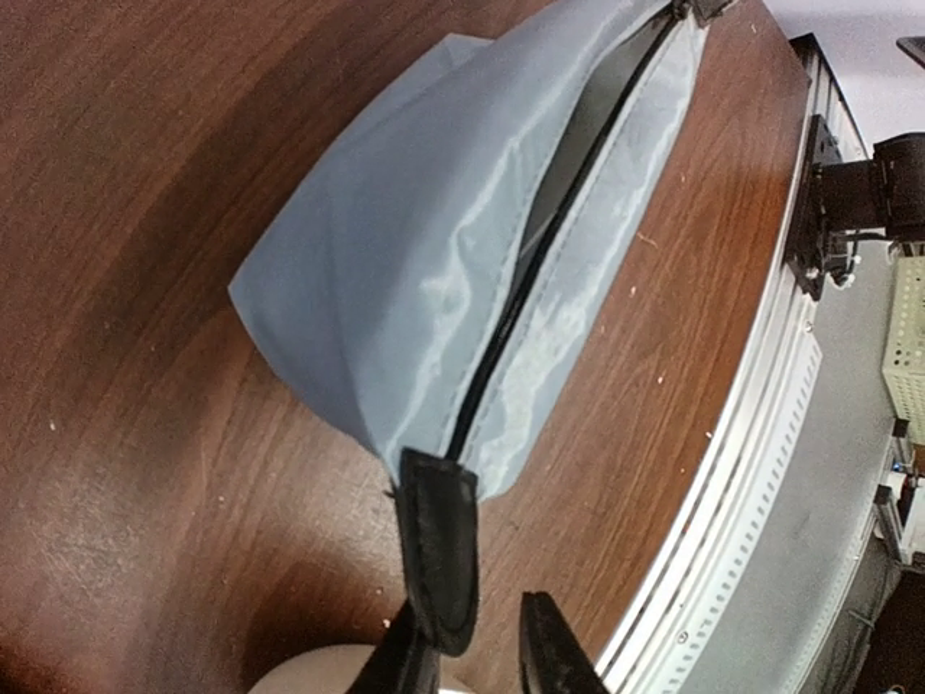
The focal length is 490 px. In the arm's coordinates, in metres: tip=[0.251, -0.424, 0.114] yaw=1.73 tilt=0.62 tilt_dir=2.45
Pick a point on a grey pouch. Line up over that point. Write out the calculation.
Grey pouch: at (422, 289)
Where the gripper would land: (356, 486)
Gap right in the picture ≈ -0.011 m, after correcting for the viewing angle (in raw pixels, the point is right of the landing spot)
Gap up in the picture ≈ 0.067 m
Picture right, in the arm's axes = (cos(yaw), sin(yaw)) = (cos(1.73), sin(1.73)) = (-0.159, 0.987)
Picture up, in the arm's axes = (-sin(yaw), cos(yaw)) = (-0.987, -0.159)
Move = gap right * picture right + gap up * picture up = -0.011 * (-0.159, 0.987) + 0.067 * (-0.987, -0.159) = (-0.064, -0.022) m
Target = tip + move = (0.251, -0.424) + (-0.064, -0.022) = (0.187, -0.446) m
Length of the move = sqrt((-0.064)^2 + (-0.022)^2) = 0.068 m
Lined up already (within 0.02 m)? 0.068 >= 0.02, so no
